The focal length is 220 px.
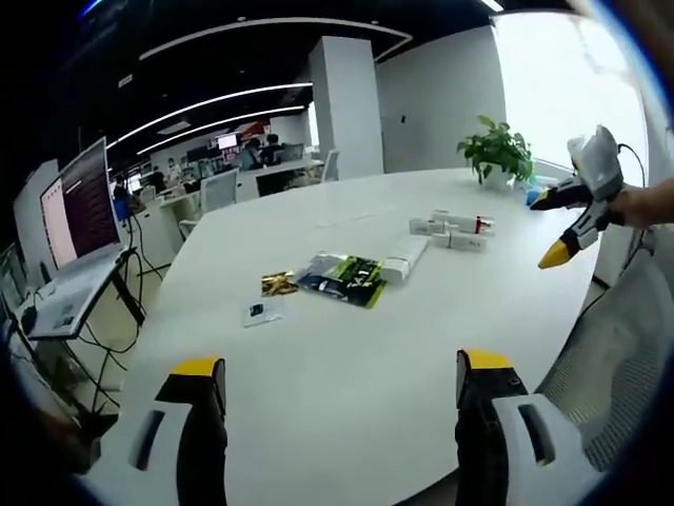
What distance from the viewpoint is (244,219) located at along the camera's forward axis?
76.4 cm

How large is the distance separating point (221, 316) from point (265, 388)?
166 millimetres

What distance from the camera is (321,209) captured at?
2.454 feet

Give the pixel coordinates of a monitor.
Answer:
(75, 227)

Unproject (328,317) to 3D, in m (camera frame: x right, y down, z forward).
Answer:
(-0.018, 0.092, 0.305)

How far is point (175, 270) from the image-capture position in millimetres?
478

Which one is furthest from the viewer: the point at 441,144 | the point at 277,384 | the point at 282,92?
the point at 282,92

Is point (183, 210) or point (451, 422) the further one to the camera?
point (183, 210)

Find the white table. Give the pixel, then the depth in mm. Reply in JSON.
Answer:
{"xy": [348, 348], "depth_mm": 255}

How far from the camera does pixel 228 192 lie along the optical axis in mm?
1683

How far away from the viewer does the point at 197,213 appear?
2.10 meters

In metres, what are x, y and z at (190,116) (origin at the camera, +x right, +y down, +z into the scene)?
(-3.767, -3.394, 3.809)

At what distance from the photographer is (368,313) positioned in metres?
0.30

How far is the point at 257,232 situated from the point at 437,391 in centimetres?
60.2

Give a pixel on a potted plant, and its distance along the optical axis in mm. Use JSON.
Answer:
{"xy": [495, 152], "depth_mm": 728}

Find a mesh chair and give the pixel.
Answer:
(622, 358)

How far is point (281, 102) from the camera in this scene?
474.5cm

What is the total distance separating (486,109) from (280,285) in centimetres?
285.8

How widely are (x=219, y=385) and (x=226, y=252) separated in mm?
520

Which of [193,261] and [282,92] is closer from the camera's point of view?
[193,261]

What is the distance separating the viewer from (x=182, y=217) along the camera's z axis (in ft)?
6.78
